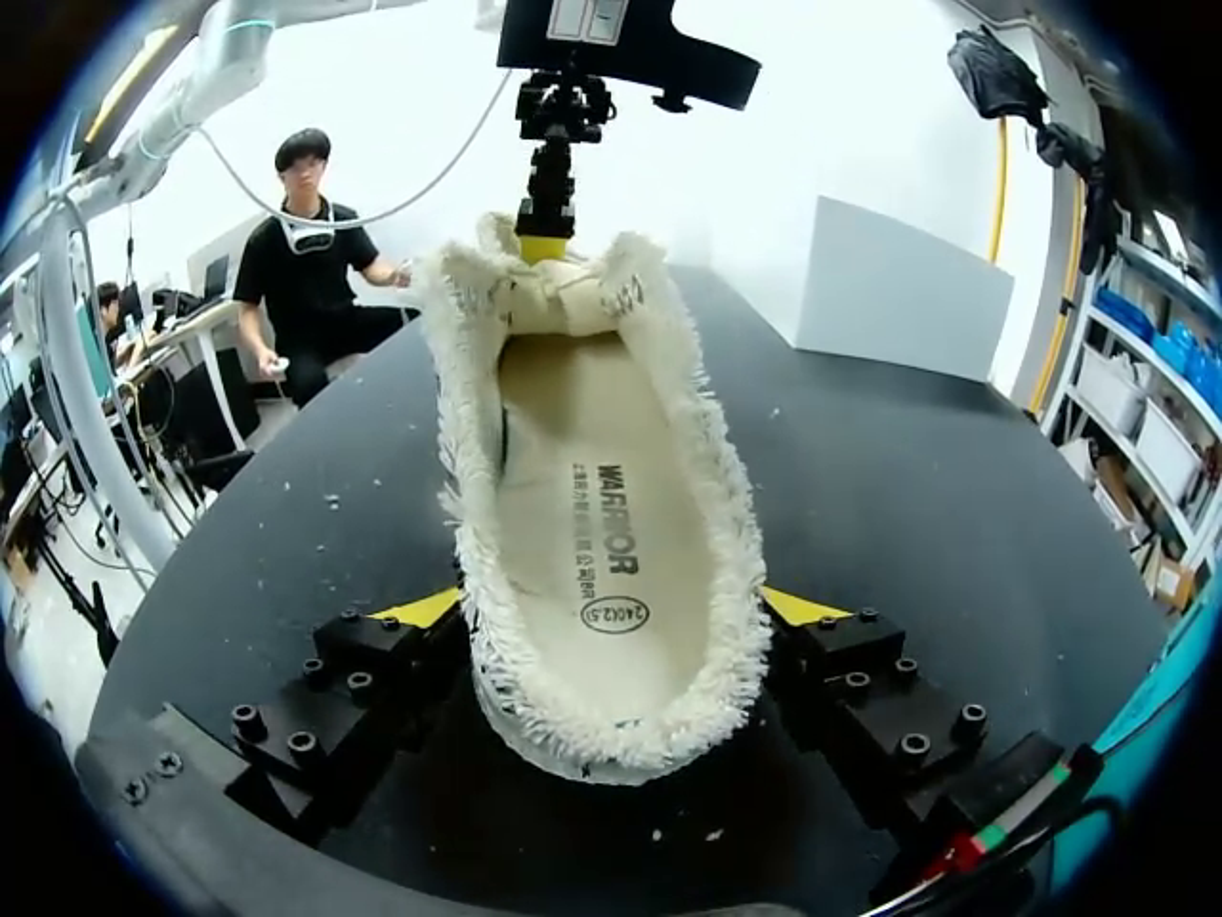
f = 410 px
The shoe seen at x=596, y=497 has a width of 3 inches.
